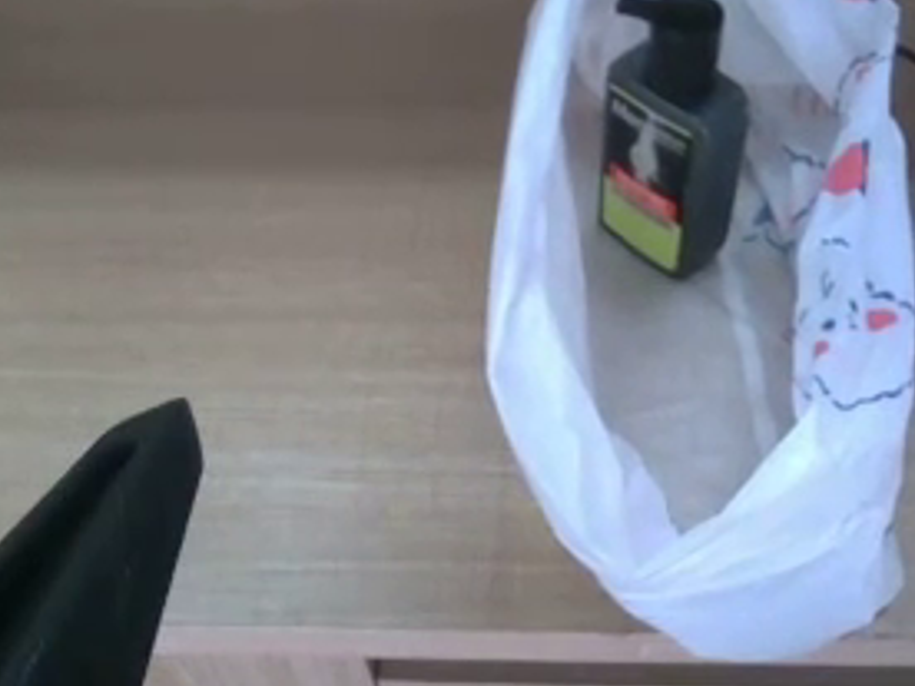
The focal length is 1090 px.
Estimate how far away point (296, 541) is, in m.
0.464
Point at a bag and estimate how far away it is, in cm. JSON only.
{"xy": [704, 396], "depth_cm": 50.6}
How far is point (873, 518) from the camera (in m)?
0.387
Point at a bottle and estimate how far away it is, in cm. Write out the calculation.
Pixel: (674, 101)
Edges: (608, 129), (743, 138)
Apparent size = sqrt((743 - 608)**2 + (138 - 129)**2) = 135 px
True size ~ 6.2 cm
Depth = focal length * true size / apparent size = 1090 * 6.2 / 135 = 50.1 cm
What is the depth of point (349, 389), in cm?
50.8
